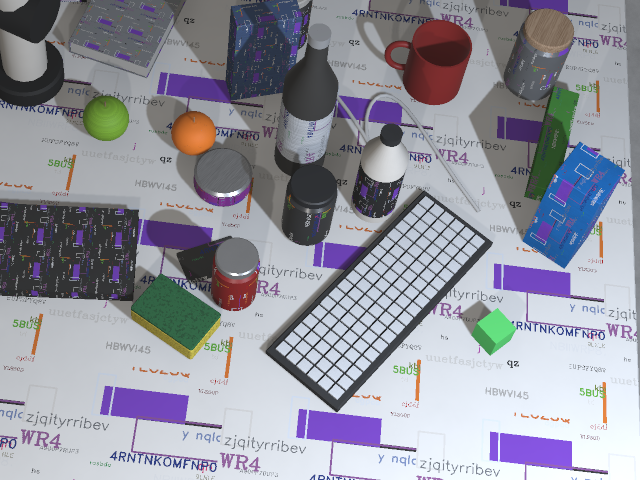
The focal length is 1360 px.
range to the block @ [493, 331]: 1.89m
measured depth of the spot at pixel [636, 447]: 1.87m
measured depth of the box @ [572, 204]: 1.87m
